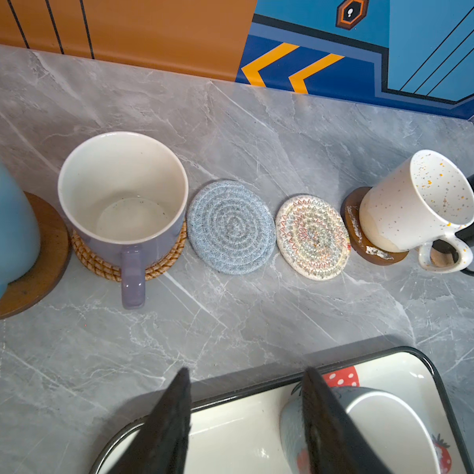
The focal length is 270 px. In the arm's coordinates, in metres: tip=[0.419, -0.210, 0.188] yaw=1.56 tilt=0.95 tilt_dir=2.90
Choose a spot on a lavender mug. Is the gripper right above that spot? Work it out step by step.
Lavender mug: at (123, 197)
Where the gripper would land: (185, 376)
Gap right in the picture ≈ -0.079 m
Gap up in the picture ≈ 0.151 m
Picture right, in the arm's axes = (cos(yaw), sin(yaw)) = (cos(1.56), sin(1.56)) = (0.011, 1.000)
Picture up, in the arm's axes = (-sin(yaw), cos(yaw)) = (-1.000, 0.011)
Move = gap right * picture right + gap up * picture up = -0.079 * (0.011, 1.000) + 0.151 * (-1.000, 0.011) = (-0.152, -0.077) m
Goal = tip + move = (0.419, -0.210) + (-0.152, -0.077) = (0.267, -0.287) m
Length of the move = sqrt((-0.152)^2 + (-0.077)^2) = 0.170 m
Lined up (within 0.02 m)? 0.170 >= 0.02, so no
